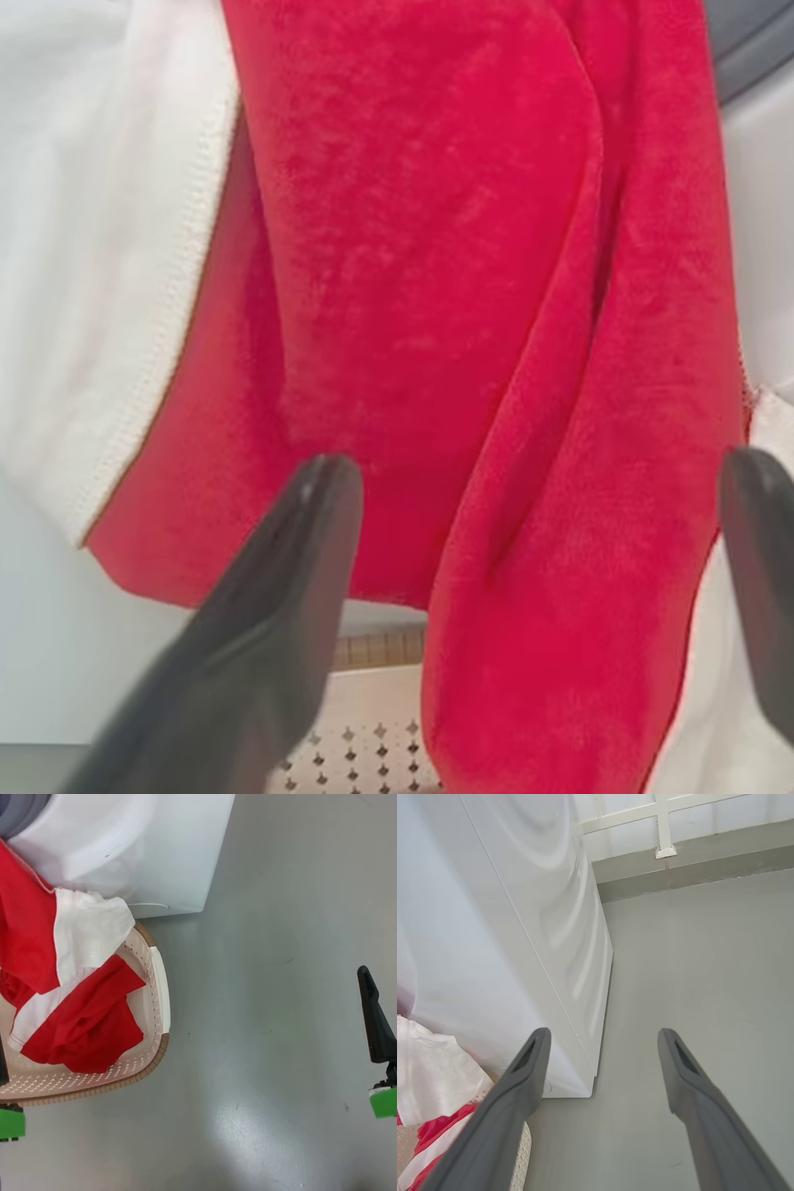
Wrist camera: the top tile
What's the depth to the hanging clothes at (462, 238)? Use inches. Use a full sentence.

Seen from the camera, the hanging clothes at (462, 238) lies at a depth of 7.6 inches.

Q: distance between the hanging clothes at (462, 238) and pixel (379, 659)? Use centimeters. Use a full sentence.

The 3D distance between the hanging clothes at (462, 238) and pixel (379, 659) comes to 19.1 centimeters.

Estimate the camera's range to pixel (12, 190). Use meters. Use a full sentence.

The range from the camera to pixel (12, 190) is 0.197 meters.

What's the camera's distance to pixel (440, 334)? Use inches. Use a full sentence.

Pixel (440, 334) has a depth from the camera of 8.0 inches.

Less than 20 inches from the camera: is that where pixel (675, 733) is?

yes

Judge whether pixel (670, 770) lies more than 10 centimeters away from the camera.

yes

